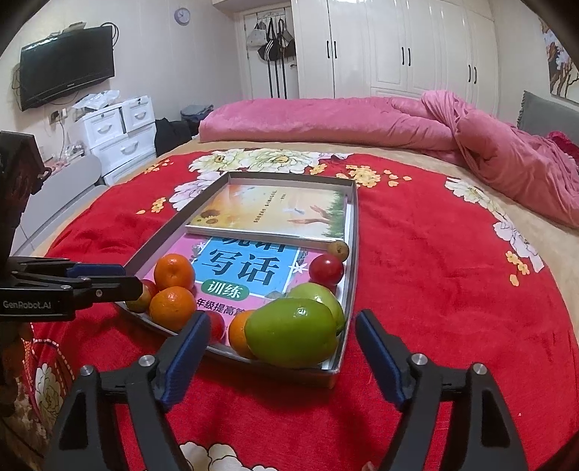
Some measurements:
Of the spot at (x=347, y=132) and the spot at (x=181, y=305), the camera is farther from the spot at (x=347, y=132).
The distance of the spot at (x=381, y=84) from the spot at (x=461, y=124) is about 214.6 centimeters.
Looking at the spot at (x=240, y=432) and the spot at (x=381, y=84), the one further back is the spot at (x=381, y=84).
distance from the spot at (x=240, y=432) to the spot at (x=347, y=132) is roughly 72.8 centimeters
